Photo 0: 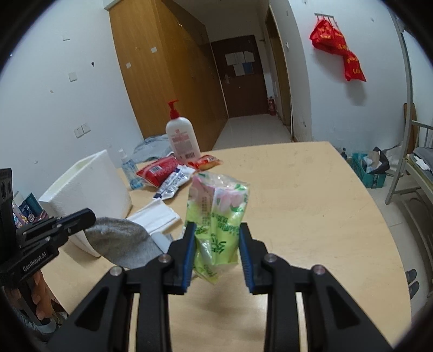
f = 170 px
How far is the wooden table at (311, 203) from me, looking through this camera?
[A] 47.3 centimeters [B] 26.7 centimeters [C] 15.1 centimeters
[B]
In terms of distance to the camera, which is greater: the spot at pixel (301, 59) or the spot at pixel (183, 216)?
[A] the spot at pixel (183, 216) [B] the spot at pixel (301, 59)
[B]
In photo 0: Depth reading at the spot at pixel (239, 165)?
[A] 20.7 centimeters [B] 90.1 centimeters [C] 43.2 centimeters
[C]
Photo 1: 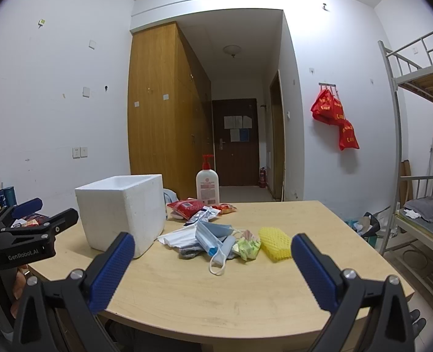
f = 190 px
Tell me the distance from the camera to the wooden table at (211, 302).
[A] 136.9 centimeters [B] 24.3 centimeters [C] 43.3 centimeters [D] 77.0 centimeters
[B]
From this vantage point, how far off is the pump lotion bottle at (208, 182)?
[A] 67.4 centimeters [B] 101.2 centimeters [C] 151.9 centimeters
[A]
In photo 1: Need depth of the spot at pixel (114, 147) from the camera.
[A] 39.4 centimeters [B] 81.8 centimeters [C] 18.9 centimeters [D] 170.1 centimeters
[D]
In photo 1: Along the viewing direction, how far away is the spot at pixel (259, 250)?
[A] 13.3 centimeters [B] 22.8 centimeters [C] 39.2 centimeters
[C]
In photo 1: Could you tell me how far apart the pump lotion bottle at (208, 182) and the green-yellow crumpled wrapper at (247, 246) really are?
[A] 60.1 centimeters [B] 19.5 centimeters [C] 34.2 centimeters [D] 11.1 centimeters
[C]
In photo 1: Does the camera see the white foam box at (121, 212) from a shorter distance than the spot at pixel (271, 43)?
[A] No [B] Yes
[B]
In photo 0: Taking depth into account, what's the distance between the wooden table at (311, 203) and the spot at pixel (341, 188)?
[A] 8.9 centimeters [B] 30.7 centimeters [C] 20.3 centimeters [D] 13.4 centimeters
[A]
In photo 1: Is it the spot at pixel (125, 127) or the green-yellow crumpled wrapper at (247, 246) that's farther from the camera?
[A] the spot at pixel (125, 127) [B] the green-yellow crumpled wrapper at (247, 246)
[A]
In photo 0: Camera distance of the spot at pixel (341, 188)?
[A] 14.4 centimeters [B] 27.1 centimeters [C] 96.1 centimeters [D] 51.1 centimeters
[B]
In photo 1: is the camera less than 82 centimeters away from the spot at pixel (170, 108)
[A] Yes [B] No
[B]
